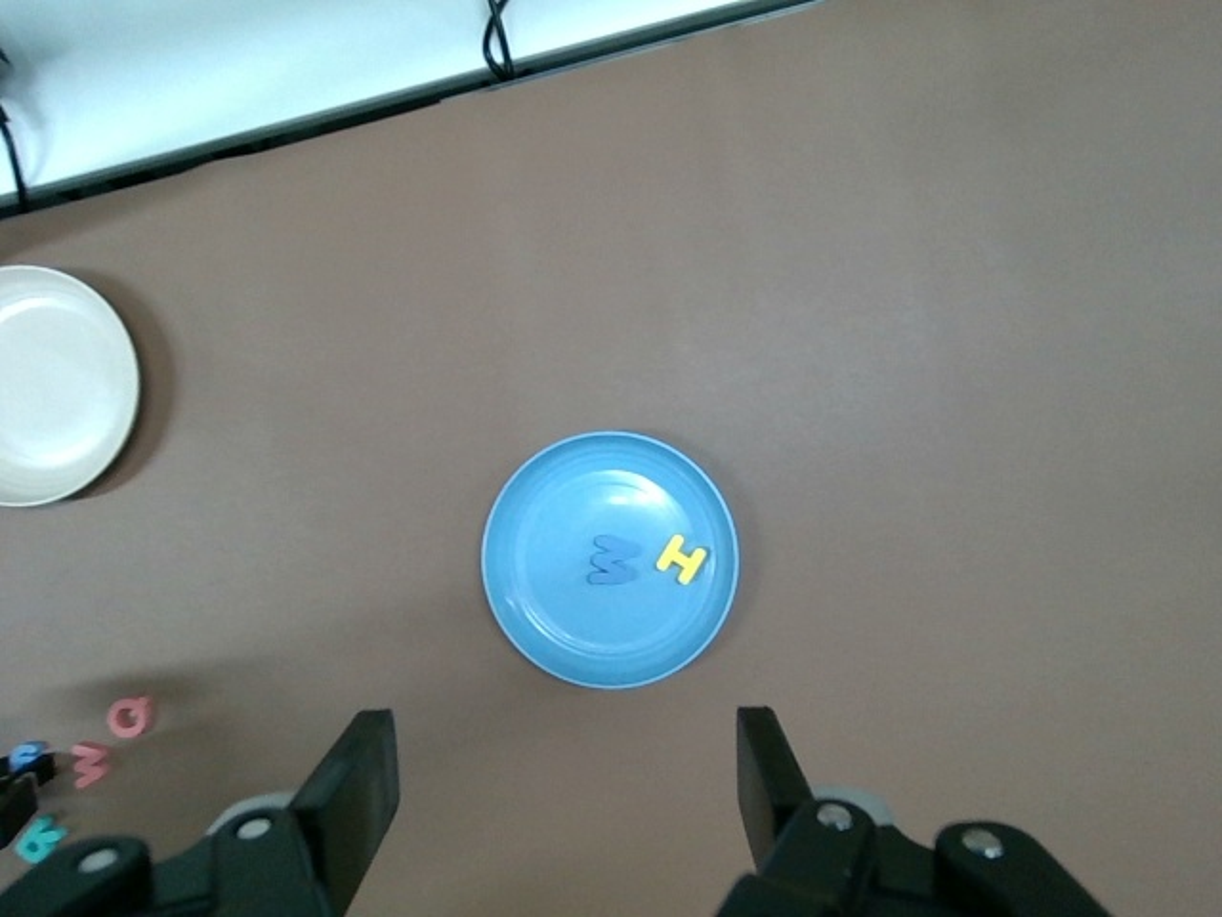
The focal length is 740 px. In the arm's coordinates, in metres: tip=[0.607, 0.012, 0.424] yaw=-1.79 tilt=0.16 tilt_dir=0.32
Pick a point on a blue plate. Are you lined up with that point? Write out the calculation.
Blue plate: at (608, 535)
Spot straight below the gripper: (642, 549)
Offset right in the image ≈ -0.027 m
Offset up in the image ≈ 0.010 m
Image right, in the arm's axes = (cos(yaw), sin(yaw)) = (cos(-1.79), sin(-1.79)) = (-0.217, -0.976)
Image up, in the arm's axes = (-sin(yaw), cos(yaw)) = (0.976, -0.217)
Move = offset right · image right + offset up · image up = -0.027 · (-0.217, -0.976) + 0.010 · (0.976, -0.217) = (0.016, 0.024) m
Goal = tip + move = (0.607, 0.012) + (0.016, 0.024) = (0.623, 0.036) m
Distance to move = √(0.016² + 0.024²) = 0.029 m
Lined up (within 0.02 m)? 0.029 ≥ 0.02, so no
